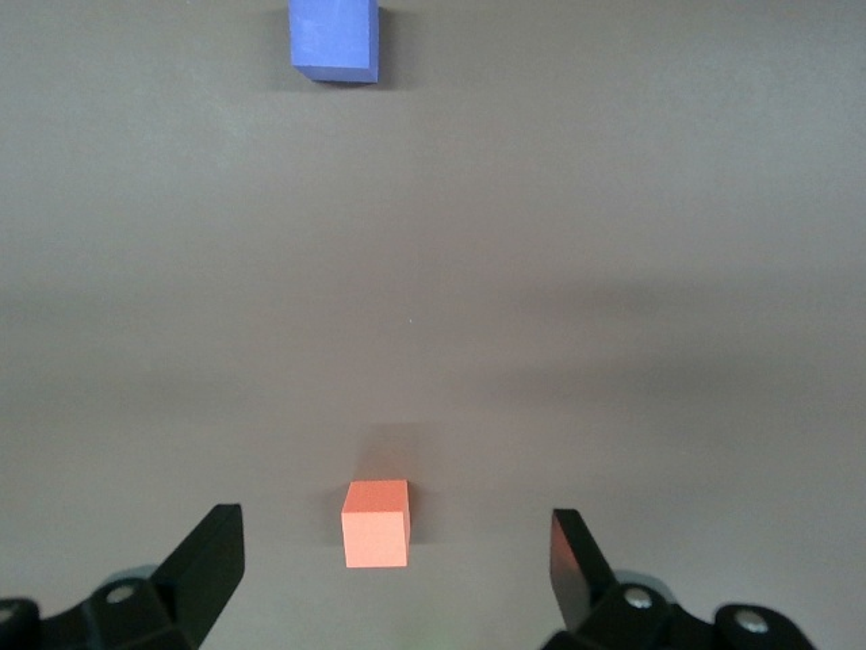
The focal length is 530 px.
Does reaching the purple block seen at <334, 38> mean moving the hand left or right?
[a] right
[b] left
[b]
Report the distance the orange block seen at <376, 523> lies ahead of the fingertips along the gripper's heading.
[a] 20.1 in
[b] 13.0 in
[b]
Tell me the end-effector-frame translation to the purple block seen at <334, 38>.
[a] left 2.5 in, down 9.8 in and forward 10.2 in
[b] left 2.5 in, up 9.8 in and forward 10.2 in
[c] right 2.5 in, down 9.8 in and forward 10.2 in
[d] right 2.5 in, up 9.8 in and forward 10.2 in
[b]
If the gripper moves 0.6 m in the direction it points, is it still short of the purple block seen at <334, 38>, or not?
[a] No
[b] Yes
[a]
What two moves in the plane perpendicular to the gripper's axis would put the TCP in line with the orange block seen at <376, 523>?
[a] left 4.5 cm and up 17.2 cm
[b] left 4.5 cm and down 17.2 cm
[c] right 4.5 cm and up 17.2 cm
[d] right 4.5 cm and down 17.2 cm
[b]
